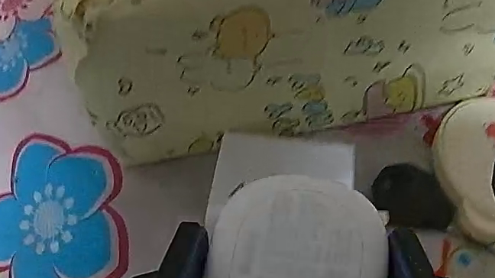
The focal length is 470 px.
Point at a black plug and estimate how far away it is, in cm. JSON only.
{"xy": [413, 198], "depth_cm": 20.4}
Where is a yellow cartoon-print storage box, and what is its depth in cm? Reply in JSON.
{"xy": [302, 38], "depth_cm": 16.5}
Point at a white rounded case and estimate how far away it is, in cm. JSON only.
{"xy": [295, 275], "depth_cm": 10.3}
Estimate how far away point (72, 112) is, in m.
0.23
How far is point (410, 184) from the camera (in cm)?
20.9
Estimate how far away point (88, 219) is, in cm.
19.5
